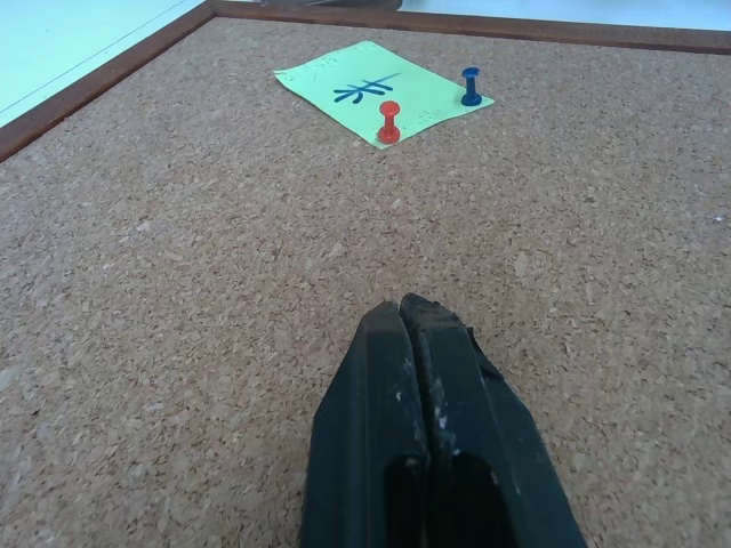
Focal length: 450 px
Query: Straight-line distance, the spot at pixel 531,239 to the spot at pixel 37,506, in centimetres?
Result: They're about 12.6cm apart.
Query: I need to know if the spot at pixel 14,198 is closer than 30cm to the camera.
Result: yes
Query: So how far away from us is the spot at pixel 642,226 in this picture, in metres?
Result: Somewhere near 0.122m.
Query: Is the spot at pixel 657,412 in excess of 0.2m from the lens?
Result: no
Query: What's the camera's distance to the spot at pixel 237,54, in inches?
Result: Around 8.4in.
